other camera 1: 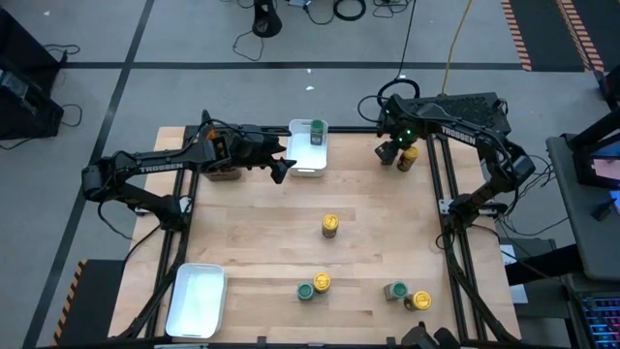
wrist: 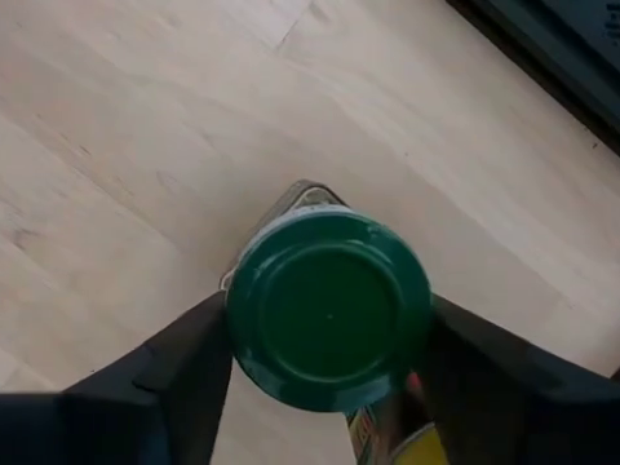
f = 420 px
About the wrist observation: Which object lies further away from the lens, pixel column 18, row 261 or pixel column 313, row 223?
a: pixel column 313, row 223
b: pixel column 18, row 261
b: pixel column 18, row 261
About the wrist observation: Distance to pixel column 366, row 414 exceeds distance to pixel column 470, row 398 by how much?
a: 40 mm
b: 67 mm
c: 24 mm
b: 67 mm
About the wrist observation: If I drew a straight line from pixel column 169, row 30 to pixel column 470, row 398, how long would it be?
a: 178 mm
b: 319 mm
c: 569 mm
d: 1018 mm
a: 178 mm
